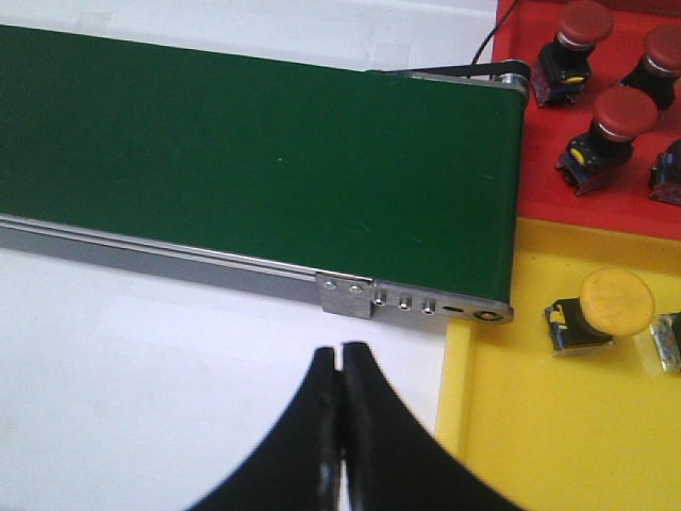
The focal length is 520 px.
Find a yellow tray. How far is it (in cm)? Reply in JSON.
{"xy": [576, 431], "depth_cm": 32.6}
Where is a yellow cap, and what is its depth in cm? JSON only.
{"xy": [615, 300], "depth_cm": 28.2}
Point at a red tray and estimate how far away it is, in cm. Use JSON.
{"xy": [620, 207], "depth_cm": 38.5}
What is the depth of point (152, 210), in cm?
32.5
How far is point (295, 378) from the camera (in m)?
0.35
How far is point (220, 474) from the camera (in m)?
0.33
